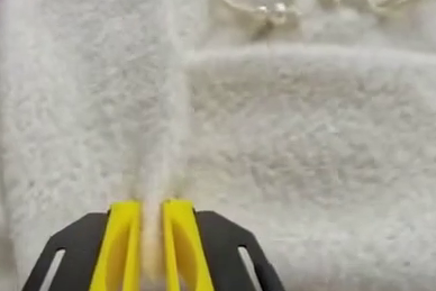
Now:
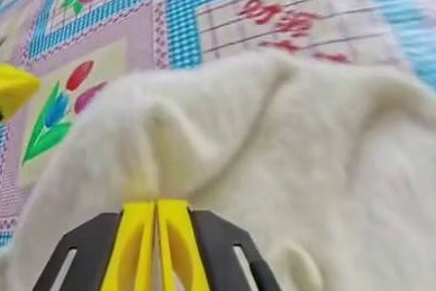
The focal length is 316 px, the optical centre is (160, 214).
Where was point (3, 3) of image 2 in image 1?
out of view
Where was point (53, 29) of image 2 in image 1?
out of view
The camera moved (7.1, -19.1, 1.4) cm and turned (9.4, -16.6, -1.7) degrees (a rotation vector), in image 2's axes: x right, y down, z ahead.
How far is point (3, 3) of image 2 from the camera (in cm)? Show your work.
In image 1: out of view, so can't triangulate
Estimated depth ≈ 62.4 cm
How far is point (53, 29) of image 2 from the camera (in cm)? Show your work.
In image 1: out of view, so can't triangulate
Estimated depth ≈ 42.7 cm
